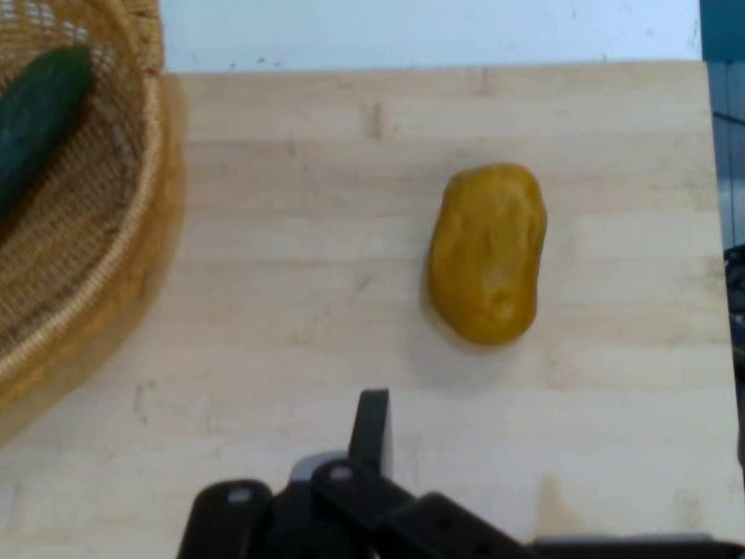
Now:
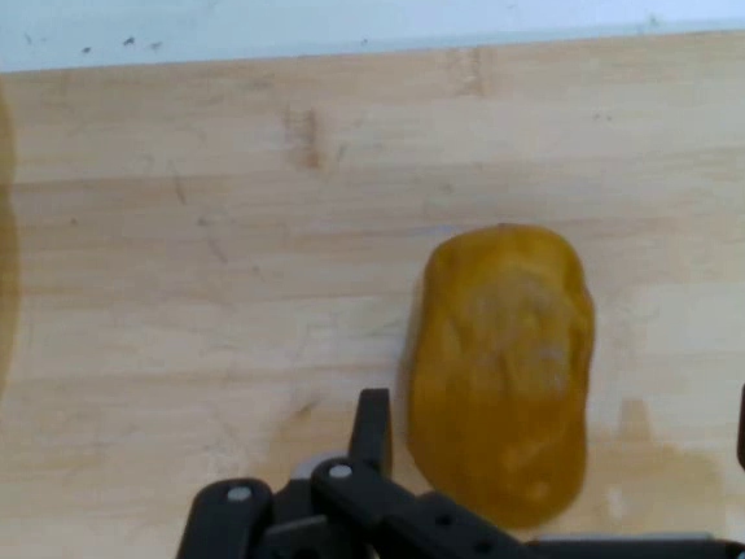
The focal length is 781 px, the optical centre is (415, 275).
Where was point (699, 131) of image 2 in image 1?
[625, 122]
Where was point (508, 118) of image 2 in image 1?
[503, 111]
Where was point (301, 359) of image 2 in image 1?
[362, 254]
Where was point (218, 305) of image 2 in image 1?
[311, 219]
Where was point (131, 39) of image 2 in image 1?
[262, 59]
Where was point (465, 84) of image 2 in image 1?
[476, 90]
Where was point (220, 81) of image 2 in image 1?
[320, 83]
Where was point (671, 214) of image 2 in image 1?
[605, 173]
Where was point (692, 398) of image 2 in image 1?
[612, 285]
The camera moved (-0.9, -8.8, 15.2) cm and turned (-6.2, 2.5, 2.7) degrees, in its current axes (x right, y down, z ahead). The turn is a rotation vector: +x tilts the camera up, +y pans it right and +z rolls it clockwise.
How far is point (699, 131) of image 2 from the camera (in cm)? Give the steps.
Same point in image 1: (625, 122)
Lens distortion: small
Corrected for the turn = (625, 122) rotated by (6.2, -2.5, -2.7) degrees = (585, 25)
Parallax in x = 585 - 699 = -114 px
Pixels from centre = 585 - 415 = 170 px
Depth = (focal length · move right - pixels from centre · move ahead) / parallax = (781 · (-0.9) - 170 · 15.2) / (-114) = (-702.9 - 2584) / (-114) = -3286.9 / (-114) = 28.8 cm
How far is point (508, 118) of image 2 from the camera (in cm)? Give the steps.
Same point in image 1: (503, 111)
Lens distortion: small
Corrected for the turn = (503, 111) rotated by (6.2, -2.5, -2.7) degrees = (461, 18)
Parallax in y = 18 - 118 = -100 px
Pixels from centre = 18 - 275 = -257 px
Depth = (focal length · move down - pixels from centre · move ahead) / parallax = (781 · (-8.8) - (-257) · 15.2) / (-100) = (-6872.8 - (-3906.4)) / (-100) = -2966.4 / (-100) = 29.7 cm
